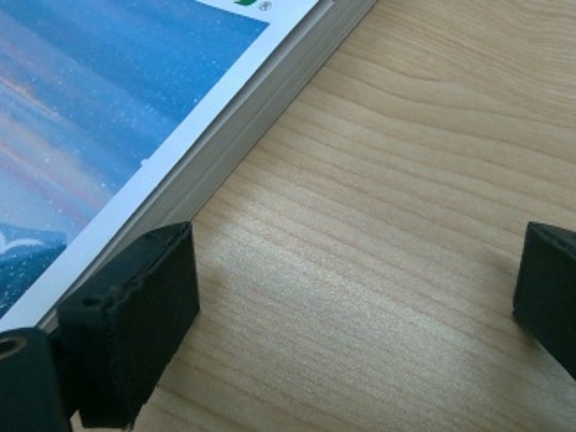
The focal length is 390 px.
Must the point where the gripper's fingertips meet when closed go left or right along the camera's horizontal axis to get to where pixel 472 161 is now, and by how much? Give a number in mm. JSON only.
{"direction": "right", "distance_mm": 37}

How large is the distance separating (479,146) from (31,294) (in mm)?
123

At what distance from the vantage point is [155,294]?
72 millimetres

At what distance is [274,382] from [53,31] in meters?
0.121

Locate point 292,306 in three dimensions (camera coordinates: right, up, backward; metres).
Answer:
(0.001, -0.024, -0.102)

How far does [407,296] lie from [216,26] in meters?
0.094

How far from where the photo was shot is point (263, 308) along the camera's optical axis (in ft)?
0.338

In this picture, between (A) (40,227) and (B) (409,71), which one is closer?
(A) (40,227)

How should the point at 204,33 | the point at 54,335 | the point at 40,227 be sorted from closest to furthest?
the point at 54,335, the point at 40,227, the point at 204,33

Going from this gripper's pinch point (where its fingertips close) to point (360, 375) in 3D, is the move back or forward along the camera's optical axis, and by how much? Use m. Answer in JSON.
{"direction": "back", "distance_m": 0.017}

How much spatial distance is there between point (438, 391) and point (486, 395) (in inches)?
0.45

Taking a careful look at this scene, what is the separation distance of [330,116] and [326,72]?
0.019 meters

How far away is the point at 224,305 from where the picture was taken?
0.343 feet

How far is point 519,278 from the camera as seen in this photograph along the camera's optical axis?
8.1 centimetres

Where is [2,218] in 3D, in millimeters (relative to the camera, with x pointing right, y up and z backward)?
(-66, -1, -97)

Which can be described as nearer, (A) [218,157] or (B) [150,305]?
(B) [150,305]

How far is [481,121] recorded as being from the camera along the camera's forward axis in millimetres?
120

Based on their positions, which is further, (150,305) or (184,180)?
(184,180)

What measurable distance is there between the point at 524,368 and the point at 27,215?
0.124 meters

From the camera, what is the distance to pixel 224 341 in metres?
0.101

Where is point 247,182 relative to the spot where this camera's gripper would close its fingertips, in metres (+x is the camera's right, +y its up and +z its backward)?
(-0.030, 0.016, -0.008)

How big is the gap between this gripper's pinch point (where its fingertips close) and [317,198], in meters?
0.015

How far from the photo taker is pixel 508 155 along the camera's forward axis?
0.373ft

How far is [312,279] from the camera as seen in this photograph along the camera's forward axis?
0.344 feet

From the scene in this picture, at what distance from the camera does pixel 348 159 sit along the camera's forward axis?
11.9 centimetres

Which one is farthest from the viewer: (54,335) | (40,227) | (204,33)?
(204,33)

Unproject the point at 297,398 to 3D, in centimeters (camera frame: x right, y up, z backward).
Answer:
(0.3, -4.4, -9.3)
